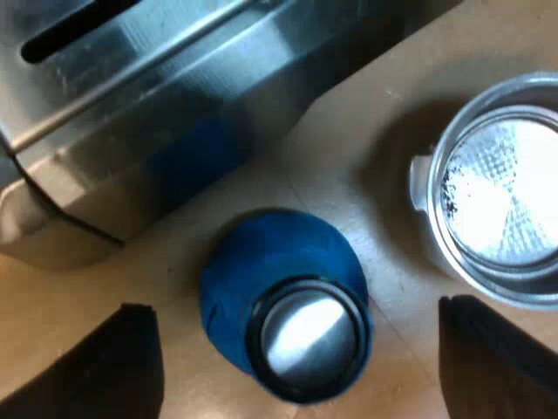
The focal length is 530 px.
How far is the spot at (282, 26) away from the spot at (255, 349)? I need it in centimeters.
6.7 centimeters.

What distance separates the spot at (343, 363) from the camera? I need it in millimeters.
100 millimeters.

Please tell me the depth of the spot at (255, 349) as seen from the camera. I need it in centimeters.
9.9 centimeters.

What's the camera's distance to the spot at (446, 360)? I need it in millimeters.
117 millimeters.

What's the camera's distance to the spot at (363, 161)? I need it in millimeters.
171 millimeters.

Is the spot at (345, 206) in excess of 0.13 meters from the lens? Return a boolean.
True

